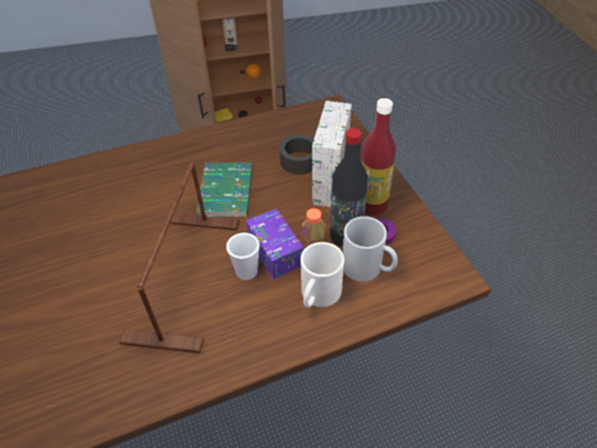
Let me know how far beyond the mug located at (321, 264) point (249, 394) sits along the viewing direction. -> 0.78 meters
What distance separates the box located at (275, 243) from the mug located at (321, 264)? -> 0.11 meters
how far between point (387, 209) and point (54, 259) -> 0.77 meters
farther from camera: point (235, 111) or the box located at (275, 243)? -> point (235, 111)
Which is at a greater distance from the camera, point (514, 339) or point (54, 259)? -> point (514, 339)
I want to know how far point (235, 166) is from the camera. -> 1.38 meters
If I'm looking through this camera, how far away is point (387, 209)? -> 1.30 meters
